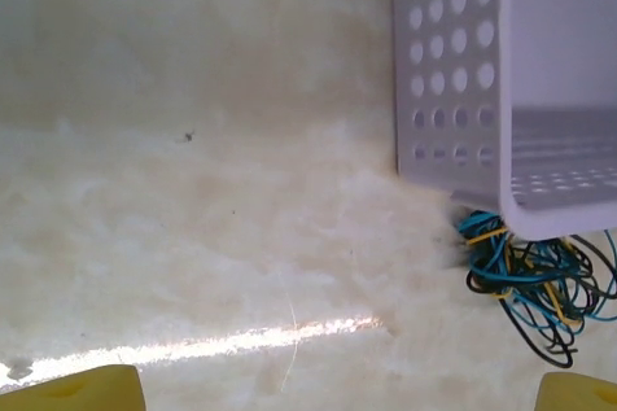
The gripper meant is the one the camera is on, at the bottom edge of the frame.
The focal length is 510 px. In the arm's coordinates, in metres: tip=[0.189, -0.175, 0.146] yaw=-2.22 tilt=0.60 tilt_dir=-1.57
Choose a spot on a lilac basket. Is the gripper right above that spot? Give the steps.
Lilac basket: at (576, 29)
Where the gripper would land: (186, 259)
Offset right in the image: about 0.223 m
Offset up in the image: about 0.118 m
Image right, in the arm's axes = (cos(yaw), sin(yaw)) = (cos(-2.22), sin(-2.22)) = (-0.605, -0.797)
Image up, in the arm's axes = (-sin(yaw), cos(yaw)) = (0.797, -0.605)
Move = offset right * image right + offset up * image up = 0.223 * (-0.605, -0.797) + 0.118 * (0.797, -0.605) = (-0.041, -0.249) m
New position = tip + move = (0.189, -0.175) + (-0.041, -0.249) = (0.148, -0.424) m
Distance to move = sqrt((-0.041)^2 + (-0.249)^2) = 0.252 m
Lined up (within 0.02 m)? 0.252 >= 0.02, so no
